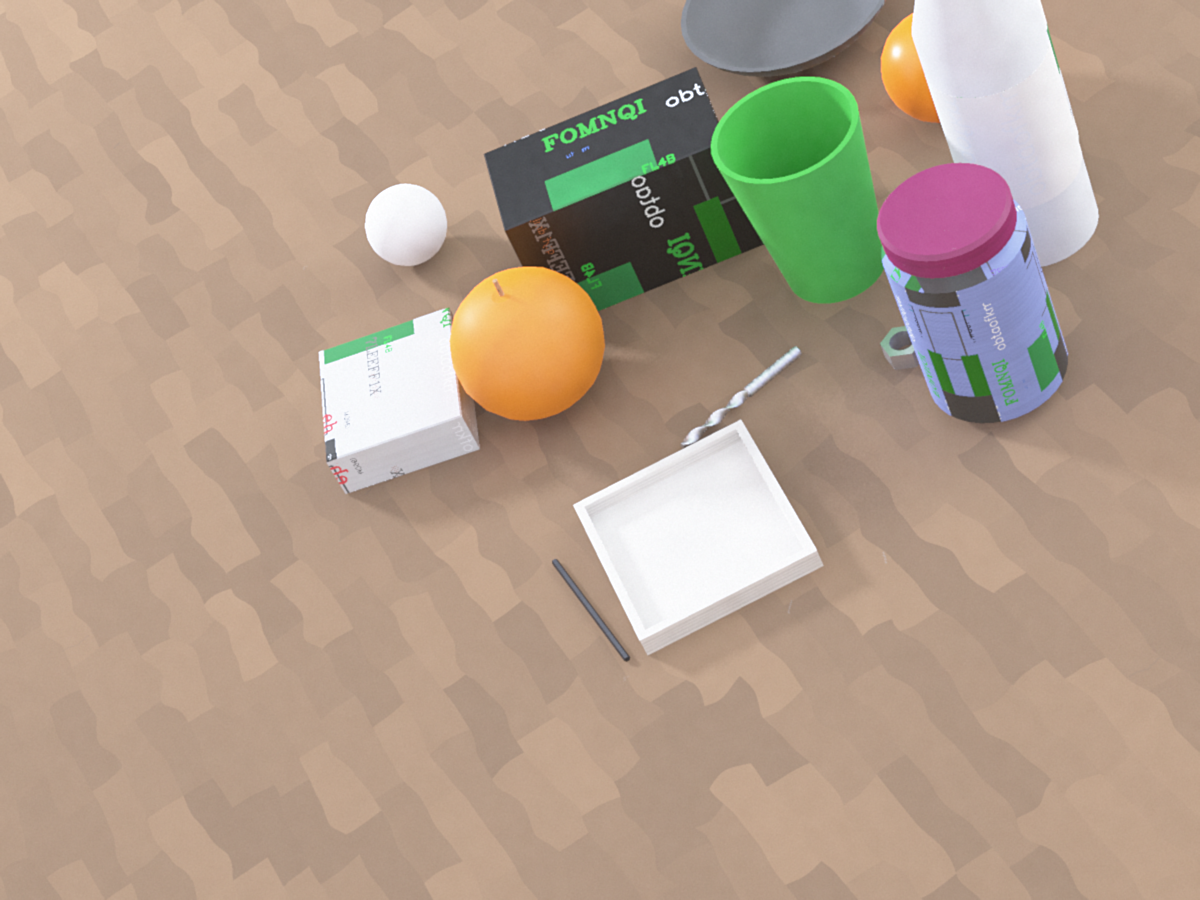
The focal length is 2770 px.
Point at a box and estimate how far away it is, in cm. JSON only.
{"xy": [623, 193], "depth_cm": 140.2}
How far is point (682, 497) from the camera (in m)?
1.340
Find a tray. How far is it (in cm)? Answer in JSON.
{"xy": [697, 537], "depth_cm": 131.9}
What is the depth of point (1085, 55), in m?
1.458
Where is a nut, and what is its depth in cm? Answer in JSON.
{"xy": [896, 355], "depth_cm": 134.5}
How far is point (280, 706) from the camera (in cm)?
134.2
